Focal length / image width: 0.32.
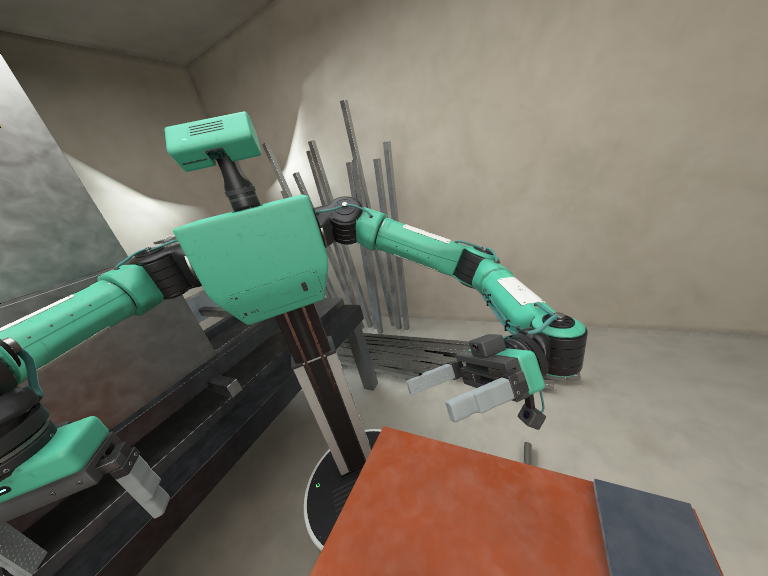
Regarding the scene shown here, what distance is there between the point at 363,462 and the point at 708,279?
2541mm

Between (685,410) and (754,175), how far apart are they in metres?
1.403

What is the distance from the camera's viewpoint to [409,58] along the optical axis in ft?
6.562

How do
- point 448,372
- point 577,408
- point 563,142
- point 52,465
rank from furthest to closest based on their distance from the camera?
point 563,142 → point 577,408 → point 448,372 → point 52,465

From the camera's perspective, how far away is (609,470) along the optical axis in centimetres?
135.7

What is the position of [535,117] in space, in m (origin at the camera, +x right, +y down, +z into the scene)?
(1.031, -1.160, 1.852)

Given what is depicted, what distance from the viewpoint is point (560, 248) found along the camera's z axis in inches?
84.48

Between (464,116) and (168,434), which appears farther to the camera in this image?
(464,116)

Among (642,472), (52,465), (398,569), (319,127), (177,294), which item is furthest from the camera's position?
(319,127)

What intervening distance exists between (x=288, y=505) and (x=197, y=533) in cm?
51.7

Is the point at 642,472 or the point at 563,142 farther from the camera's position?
the point at 563,142

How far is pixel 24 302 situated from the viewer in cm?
79.8

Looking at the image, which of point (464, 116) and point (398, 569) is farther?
point (464, 116)

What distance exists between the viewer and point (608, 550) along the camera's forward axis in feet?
1.513

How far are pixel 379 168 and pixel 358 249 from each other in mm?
965

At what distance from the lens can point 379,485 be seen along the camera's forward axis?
2.160 ft

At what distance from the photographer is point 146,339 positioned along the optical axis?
1051 mm

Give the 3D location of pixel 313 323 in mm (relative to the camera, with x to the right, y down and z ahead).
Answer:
(-269, 136, 1040)

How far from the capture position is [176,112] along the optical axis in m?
2.775

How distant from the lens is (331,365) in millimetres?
1118

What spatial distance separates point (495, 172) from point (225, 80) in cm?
279.1

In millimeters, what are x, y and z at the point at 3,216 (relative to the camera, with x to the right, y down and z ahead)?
(-1164, -219, 832)

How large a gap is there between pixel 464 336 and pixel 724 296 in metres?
1.767
